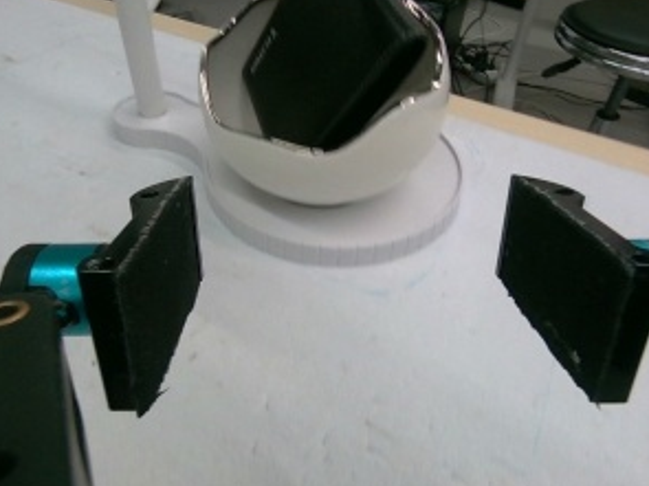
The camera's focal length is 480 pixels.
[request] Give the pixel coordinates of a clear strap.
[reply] not found
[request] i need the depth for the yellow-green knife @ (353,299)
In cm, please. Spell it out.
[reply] not in view
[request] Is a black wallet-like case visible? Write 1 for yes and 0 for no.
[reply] 1
